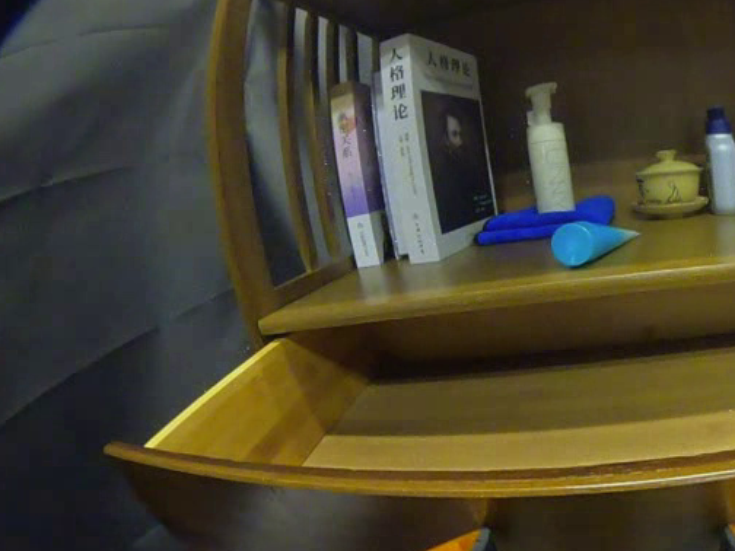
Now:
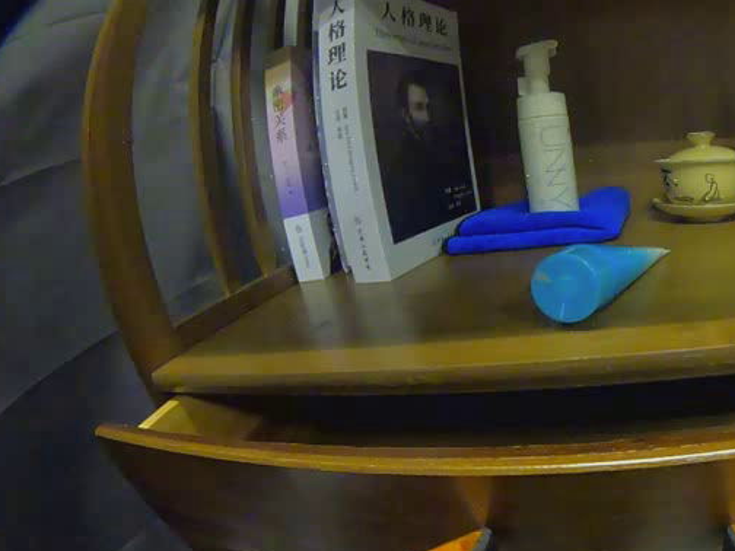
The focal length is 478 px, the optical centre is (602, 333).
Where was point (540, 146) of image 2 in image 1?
[545, 164]
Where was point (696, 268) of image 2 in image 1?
[664, 251]
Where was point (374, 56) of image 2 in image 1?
[424, 94]
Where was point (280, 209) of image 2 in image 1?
[345, 209]
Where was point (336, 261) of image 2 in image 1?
[389, 251]
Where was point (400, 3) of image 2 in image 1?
[438, 52]
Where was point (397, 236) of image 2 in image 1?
[443, 229]
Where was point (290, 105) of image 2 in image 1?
[354, 129]
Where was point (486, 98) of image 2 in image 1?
[499, 125]
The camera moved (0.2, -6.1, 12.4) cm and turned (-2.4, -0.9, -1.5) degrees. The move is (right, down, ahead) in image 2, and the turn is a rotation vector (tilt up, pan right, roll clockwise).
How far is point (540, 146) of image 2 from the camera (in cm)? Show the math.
In image 1: (545, 164)
Lens distortion: too large to triangulate
Depth by eye ≈ 36.6 cm
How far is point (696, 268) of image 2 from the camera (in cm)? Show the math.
In image 1: (664, 251)
Lens distortion: too large to triangulate
Depth by eye ≈ 26.2 cm
